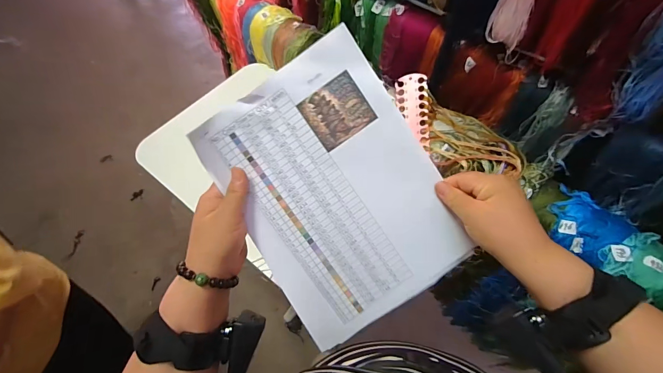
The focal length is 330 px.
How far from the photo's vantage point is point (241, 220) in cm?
35.2

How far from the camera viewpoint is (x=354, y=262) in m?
0.388

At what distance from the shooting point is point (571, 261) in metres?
0.306

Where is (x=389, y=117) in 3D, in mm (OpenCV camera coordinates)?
(65, -77, 367)

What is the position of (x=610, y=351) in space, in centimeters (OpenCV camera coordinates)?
(23.4, 13.8, 27.5)

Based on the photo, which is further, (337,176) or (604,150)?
(604,150)

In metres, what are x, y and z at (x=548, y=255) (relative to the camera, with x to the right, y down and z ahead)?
(0.204, 0.065, 0.307)

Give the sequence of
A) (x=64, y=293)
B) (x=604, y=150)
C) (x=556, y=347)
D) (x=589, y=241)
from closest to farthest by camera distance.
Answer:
(x=556, y=347) < (x=589, y=241) < (x=604, y=150) < (x=64, y=293)

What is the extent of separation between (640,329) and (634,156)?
374 millimetres

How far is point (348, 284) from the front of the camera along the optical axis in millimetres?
388

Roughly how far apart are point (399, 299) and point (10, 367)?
2.335ft

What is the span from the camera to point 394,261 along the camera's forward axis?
38.9cm

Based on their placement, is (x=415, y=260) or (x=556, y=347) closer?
(x=556, y=347)

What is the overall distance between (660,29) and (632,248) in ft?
0.931

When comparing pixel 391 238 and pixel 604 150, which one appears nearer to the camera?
pixel 391 238

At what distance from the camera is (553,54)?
51.3cm

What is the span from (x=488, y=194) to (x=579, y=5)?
0.341 meters

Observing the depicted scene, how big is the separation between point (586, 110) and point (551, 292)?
0.367 m

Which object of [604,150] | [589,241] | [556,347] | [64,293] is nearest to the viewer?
[556,347]

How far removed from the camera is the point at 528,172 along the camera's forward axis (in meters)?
0.524

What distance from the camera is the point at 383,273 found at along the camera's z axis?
390 mm

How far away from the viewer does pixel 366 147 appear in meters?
0.374

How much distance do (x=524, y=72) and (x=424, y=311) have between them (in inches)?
28.74
